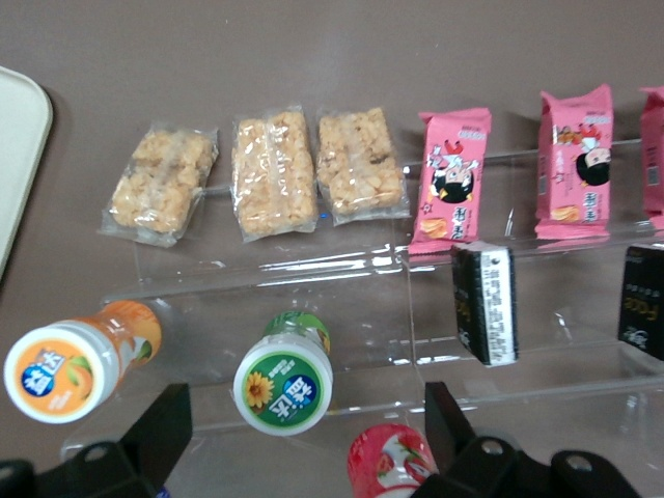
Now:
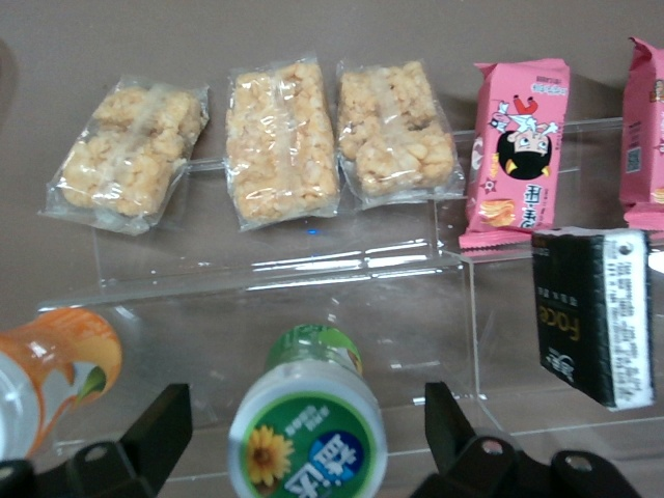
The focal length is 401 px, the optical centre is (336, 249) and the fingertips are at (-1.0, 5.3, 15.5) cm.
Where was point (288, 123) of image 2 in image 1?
[278, 160]
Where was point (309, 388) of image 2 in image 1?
[283, 349]
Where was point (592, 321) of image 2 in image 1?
[476, 308]
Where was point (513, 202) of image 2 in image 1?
[445, 220]
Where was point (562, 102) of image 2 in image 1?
[482, 144]
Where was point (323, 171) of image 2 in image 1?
[303, 198]
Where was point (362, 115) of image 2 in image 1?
[334, 153]
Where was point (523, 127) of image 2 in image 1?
[452, 164]
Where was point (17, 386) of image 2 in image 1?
[107, 348]
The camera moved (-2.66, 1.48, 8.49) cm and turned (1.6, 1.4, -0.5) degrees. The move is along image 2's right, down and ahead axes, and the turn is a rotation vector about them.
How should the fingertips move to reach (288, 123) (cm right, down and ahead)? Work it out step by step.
In image 1: (278, 160)
Lens distortion: small
Corrected for the turn = (278, 160) rotated by (-1.6, -1.4, 0.5) degrees = (269, 171)
Shift in y = 171 - 123 = 48 px
Pixels from centre = 171 - 249 = -78 px
Depth = (focal length × move down - pixels from centre × move ahead) / shift = (401 × 1.48 - (-78) × 8.49) / 48 = (593.48 - (-662.22)) / 48 = 1255.7 / 48 = 26.2 cm
Right of the camera = (x - centre x) × depth / focal length = (288 - 336) × 26.2 / 401 = -3.1 cm
Down from the camera = (y - centre y) × depth / focal length = (123 - 249) × 26.2 / 401 = -8.2 cm
Offset = (right, down, depth) - fingertips = (-3.1, -8.2, 26.2) - (-1.0, 5.3, 15.5) = (-2.1, -13.5, 10.7) cm
Between the fingers? no
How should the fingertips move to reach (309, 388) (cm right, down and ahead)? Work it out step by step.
In image 1: (283, 349)
Lens distortion: small
Corrected for the turn = (283, 349) rotated by (-1.6, -1.4, 0.5) degrees = (272, 361)
Shift in x = 272 - 309 = -37 px
Pixels from centre = 272 - 336 = -64 px
Depth = (focal length × move right - pixels from centre × move ahead) / shift = (401 × (-2.66) - (-64) × 8.49) / (-37) = (-1066.66 - (-543.36)) / (-37) = -523.3 / (-37) = 14.1 cm
Right of the camera = (x - centre x) × depth / focal length = (309 - 336) × 14.1 / 401 = -0.9 cm
Down from the camera = (y - centre y) × depth / focal length = (388 - 249) × 14.1 / 401 = 4.9 cm
Offset = (right, down, depth) - fingertips = (-0.9, 4.9, 14.1) - (-1.0, 5.3, 15.5) = (0.1, -0.4, -1.4) cm
Between the fingers? yes
